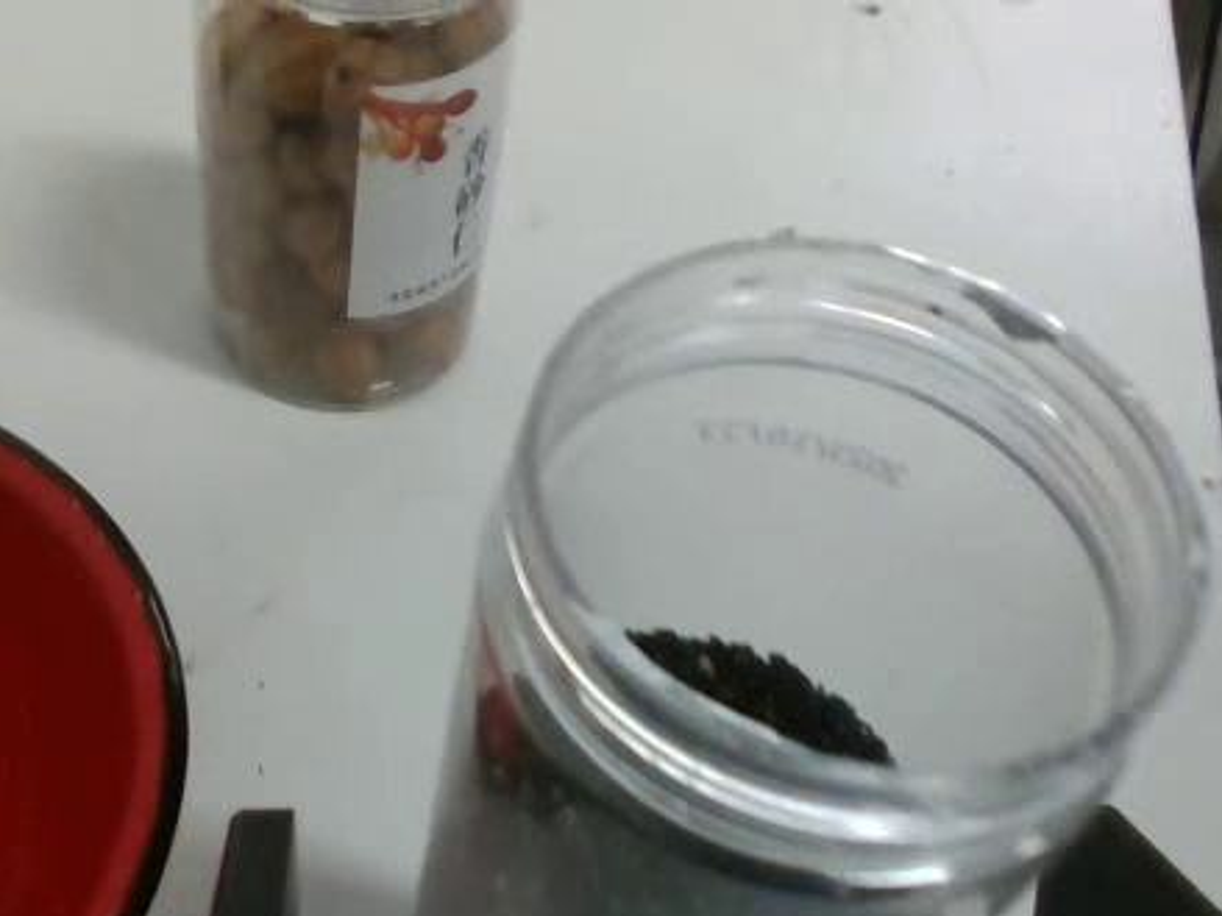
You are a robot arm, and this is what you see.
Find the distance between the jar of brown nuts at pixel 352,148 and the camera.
32.2 cm
